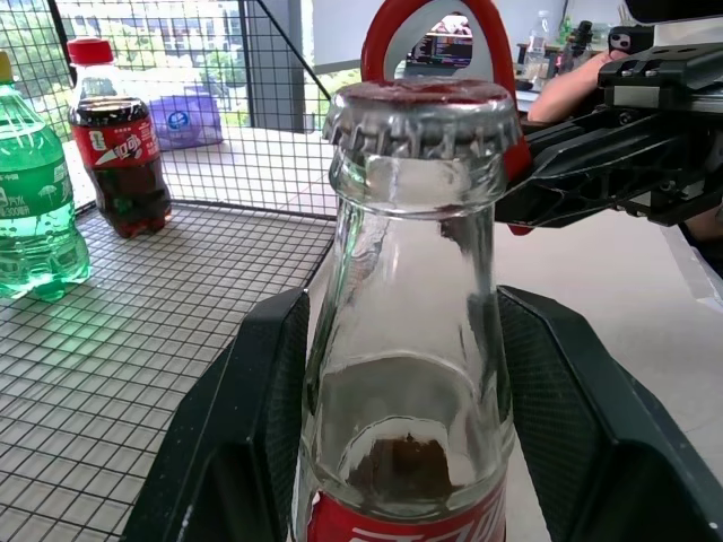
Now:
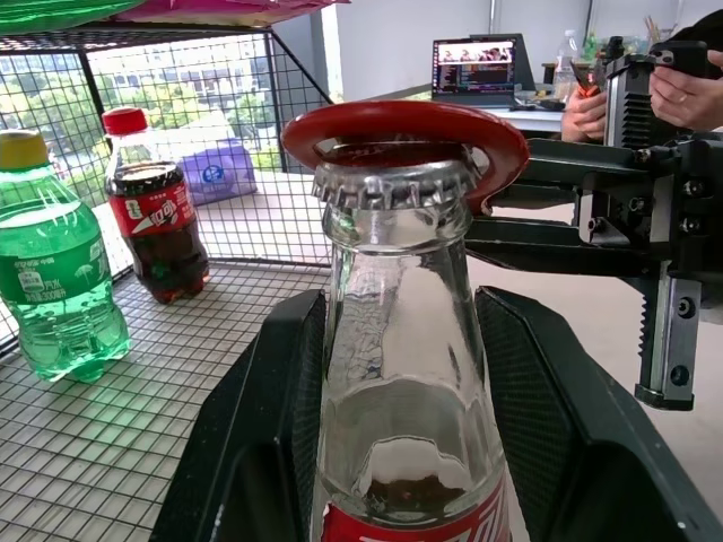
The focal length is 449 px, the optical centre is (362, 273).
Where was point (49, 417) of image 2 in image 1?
[11, 328]
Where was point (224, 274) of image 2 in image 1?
[186, 215]
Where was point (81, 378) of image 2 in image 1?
[43, 297]
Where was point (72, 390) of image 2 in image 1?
[34, 307]
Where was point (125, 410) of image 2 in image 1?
[86, 325]
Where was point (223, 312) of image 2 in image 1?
[183, 247]
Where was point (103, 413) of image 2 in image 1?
[64, 327]
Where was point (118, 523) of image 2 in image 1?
[79, 413]
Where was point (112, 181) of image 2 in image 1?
[76, 111]
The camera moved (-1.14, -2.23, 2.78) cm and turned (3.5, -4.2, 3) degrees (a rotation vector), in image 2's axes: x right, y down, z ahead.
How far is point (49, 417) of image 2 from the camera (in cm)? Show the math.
Same point in image 1: (11, 328)
Lens distortion: small
With the camera's turn undone = (11, 328) rotated by (-3.5, 4.2, -3) degrees = (62, 369)
Disparity in y = 369 - 417 = -48 px
Pixels from centre = 369 - 273 = 96 px
Depth = (focal length * move down - pixels from centre * move ahead) / disparity = (449 * (-2.23) - 96 * 2.78) / (-48) = (-1001.27 - 266.88) / (-48) = -1268.15 / (-48) = 26.4 cm
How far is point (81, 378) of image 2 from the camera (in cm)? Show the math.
Same point in image 1: (43, 297)
Lens distortion: small
With the camera's turn undone = (43, 297) rotated by (-3.5, 4.2, -3) degrees = (91, 338)
Disparity in y = 338 - 378 = -40 px
Pixels from centre = 338 - 273 = 65 px
Depth = (focal length * move down - pixels from centre * move ahead) / disparity = (449 * (-2.23) - 65 * 2.78) / (-40) = (-1001.27 - 180.7) / (-40) = -1181.97 / (-40) = 29.5 cm
